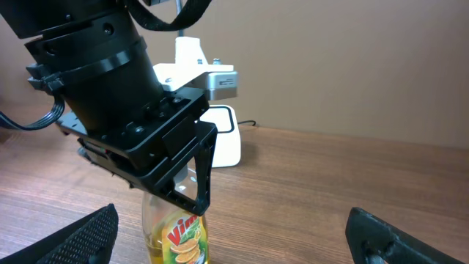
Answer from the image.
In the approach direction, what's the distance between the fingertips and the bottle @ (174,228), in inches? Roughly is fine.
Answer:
about 3 inches
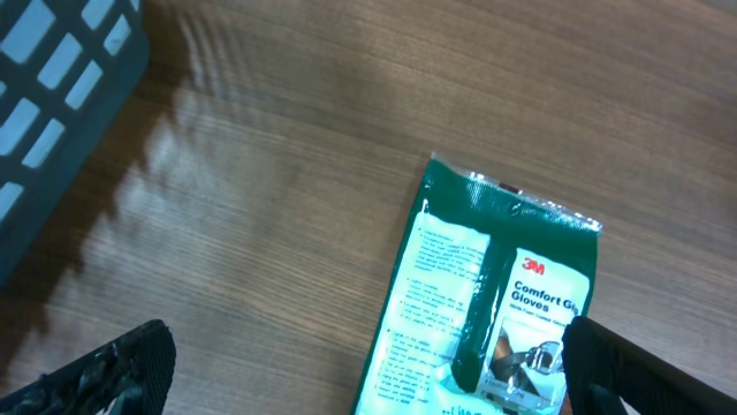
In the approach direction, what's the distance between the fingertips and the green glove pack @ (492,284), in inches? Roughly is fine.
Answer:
about 5 inches
